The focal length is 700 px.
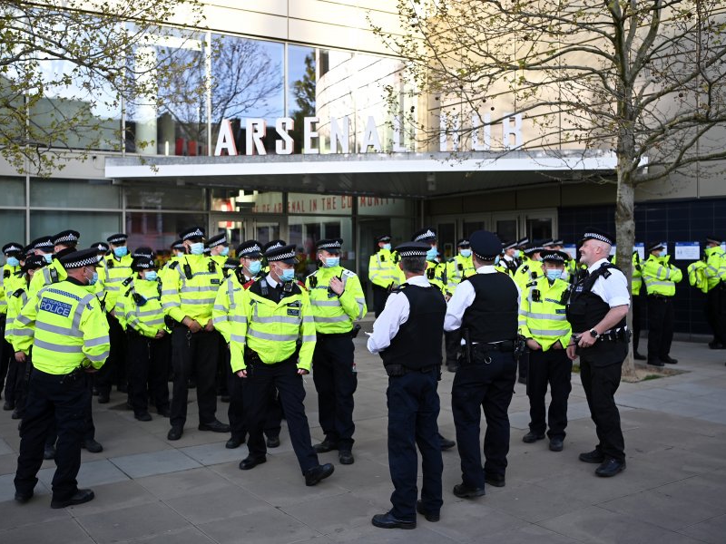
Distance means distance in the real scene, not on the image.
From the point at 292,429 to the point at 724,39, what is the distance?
1178cm

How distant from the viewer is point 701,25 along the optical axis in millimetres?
10525

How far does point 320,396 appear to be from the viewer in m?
7.06

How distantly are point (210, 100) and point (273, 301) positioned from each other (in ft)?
40.3

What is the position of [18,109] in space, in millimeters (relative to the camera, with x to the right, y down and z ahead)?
(-4641, -2196, 9493)

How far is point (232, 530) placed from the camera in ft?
16.1

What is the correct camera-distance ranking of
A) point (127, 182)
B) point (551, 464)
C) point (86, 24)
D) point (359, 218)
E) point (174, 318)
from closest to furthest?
point (551, 464)
point (174, 318)
point (86, 24)
point (127, 182)
point (359, 218)

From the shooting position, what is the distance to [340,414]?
6.70 meters

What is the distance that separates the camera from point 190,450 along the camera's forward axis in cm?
702

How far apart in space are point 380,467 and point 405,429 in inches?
58.0

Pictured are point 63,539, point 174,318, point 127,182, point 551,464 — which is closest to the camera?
point 63,539

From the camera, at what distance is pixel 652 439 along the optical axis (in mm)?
7251

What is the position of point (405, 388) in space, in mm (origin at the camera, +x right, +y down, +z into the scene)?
(311, 859, 5136)

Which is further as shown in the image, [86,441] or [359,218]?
[359,218]

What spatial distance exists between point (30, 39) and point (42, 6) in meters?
0.51

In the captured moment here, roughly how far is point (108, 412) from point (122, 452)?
75.7 inches

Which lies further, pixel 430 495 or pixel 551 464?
pixel 551 464

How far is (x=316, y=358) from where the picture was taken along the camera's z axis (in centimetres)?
701

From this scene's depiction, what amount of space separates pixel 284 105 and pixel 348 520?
48.0ft

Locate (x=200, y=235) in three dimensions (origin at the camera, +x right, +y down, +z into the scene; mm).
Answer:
(-1874, -423, 8067)

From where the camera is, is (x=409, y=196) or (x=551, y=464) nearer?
(x=551, y=464)

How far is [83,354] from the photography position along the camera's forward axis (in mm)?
5639

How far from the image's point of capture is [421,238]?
8.29m
